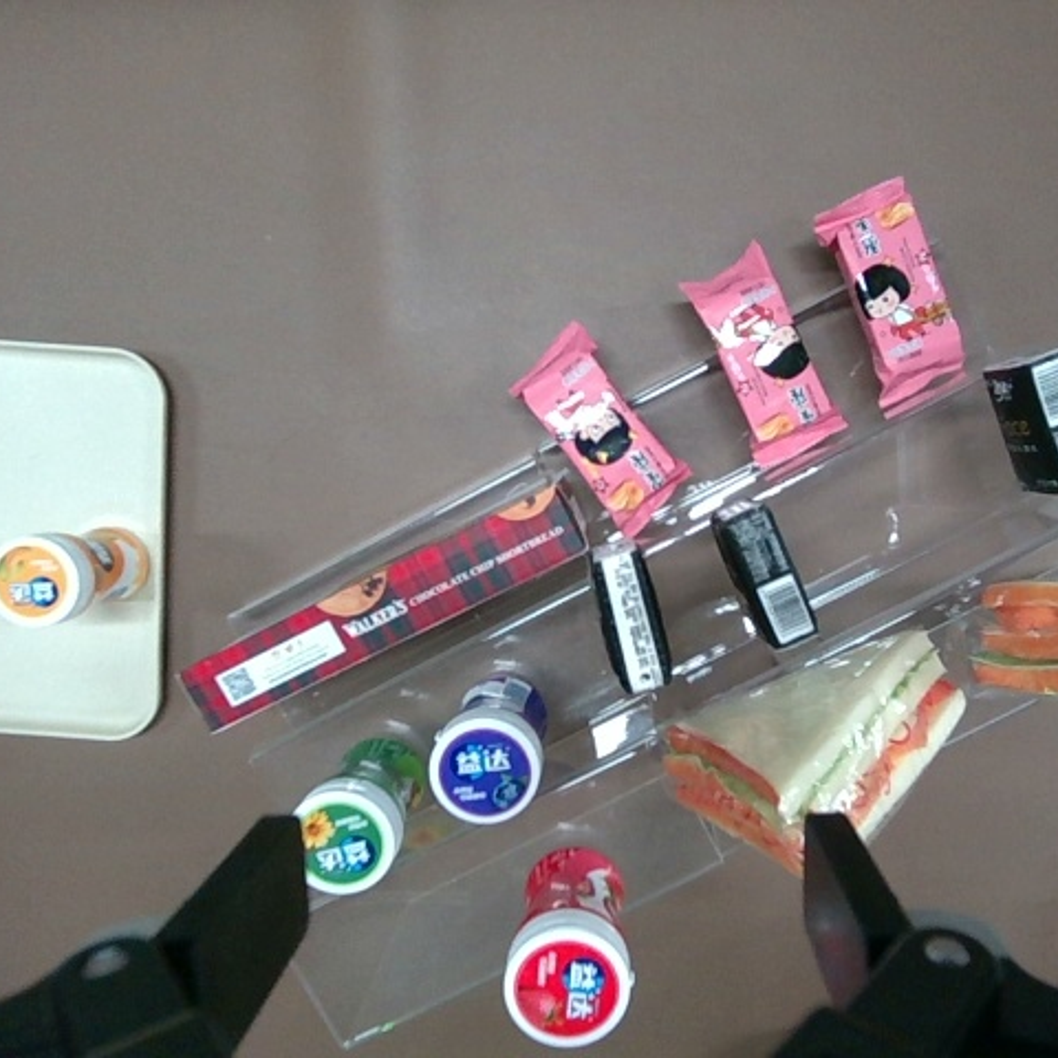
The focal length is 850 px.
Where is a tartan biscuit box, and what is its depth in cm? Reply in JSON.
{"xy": [397, 616], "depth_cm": 46.9}
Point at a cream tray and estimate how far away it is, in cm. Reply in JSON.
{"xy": [14, 441], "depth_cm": 56.5}
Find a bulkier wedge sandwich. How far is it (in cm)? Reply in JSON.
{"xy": [818, 741], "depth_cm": 35.8}
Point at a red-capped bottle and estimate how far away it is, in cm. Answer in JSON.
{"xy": [569, 973], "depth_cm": 36.5}
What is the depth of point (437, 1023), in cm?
60.7
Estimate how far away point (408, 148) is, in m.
0.551
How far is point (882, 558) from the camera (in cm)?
57.9
